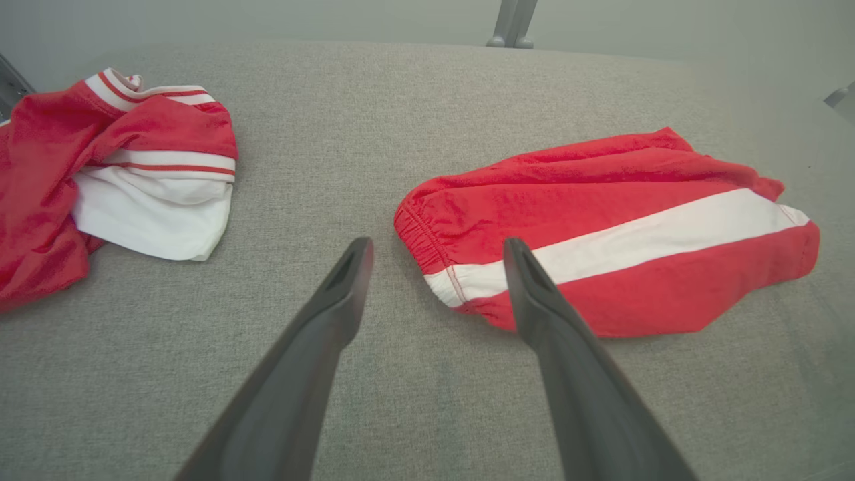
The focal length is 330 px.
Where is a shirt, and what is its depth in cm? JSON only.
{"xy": [134, 166], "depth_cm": 20.6}
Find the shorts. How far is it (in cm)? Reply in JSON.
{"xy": [600, 221], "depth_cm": 20.9}
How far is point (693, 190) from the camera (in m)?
0.218
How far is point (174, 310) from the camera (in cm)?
19.4
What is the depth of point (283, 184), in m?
0.247
